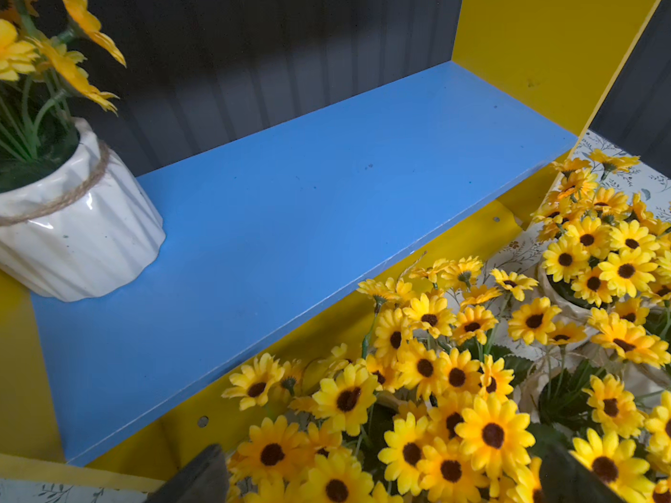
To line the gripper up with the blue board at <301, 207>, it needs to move 0.07m to the left.
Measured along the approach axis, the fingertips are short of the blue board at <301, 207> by 0.21m.
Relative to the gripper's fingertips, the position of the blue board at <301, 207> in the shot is higher.
